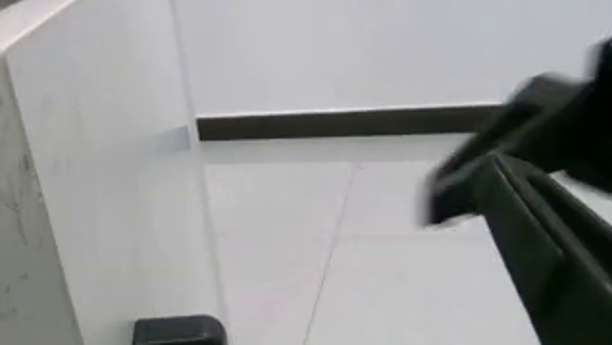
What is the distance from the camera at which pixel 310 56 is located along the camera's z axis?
1639 millimetres

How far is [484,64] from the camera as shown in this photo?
165.3 centimetres

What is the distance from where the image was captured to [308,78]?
1.639 m

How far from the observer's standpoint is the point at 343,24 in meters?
1.640

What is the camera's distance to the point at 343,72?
1.655 m

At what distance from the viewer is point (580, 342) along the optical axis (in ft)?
0.335

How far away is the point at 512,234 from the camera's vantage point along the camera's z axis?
4.89 inches
